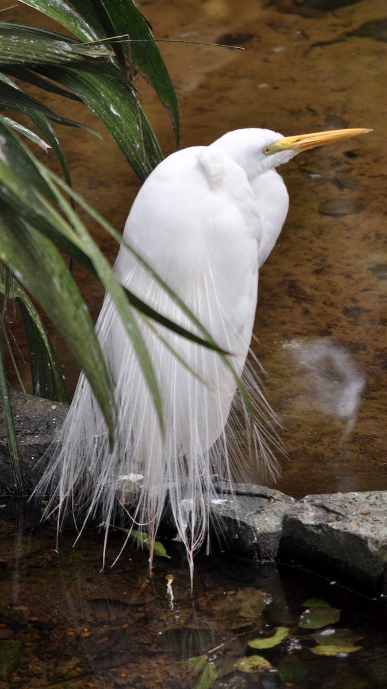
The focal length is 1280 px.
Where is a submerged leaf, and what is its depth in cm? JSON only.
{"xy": [334, 650], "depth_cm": 148.8}
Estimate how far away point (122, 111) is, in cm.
151.1
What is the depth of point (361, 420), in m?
2.06
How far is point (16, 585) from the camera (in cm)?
161.2
